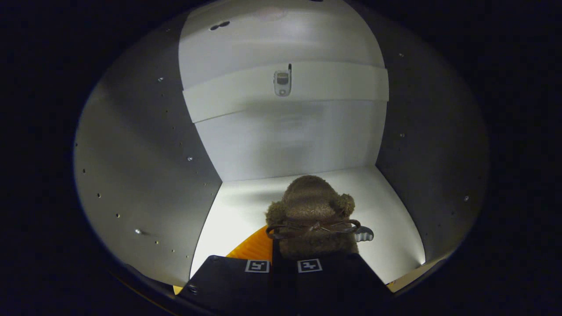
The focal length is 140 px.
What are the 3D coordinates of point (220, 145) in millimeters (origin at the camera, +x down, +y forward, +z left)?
(-37, 236, 114)

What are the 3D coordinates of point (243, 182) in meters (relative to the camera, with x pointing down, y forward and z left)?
(0.046, 0.293, 0.086)

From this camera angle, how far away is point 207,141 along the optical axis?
229 millimetres

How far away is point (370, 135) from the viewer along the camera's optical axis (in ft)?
0.755

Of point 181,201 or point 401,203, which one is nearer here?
point 181,201

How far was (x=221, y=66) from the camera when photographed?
0.146 meters

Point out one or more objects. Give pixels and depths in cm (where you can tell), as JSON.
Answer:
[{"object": "open shoe cabinet", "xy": [145, 175]}, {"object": "fuzzy brown slipper", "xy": [312, 206]}, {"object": "cabinet floor", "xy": [386, 219], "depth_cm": 16.7}]

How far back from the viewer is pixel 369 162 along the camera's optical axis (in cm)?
27.4

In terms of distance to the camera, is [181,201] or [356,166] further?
[356,166]

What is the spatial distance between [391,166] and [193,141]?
1.178 ft

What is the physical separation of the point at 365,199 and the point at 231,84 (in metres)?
0.299

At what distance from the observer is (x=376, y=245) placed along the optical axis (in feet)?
0.443

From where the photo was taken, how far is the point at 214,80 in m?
0.160

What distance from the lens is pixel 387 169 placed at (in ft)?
0.761

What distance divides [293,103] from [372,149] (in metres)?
0.186

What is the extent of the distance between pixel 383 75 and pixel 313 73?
0.414 ft

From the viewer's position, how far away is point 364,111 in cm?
19.8

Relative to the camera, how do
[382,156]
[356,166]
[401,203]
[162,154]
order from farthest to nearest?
[356,166], [382,156], [401,203], [162,154]
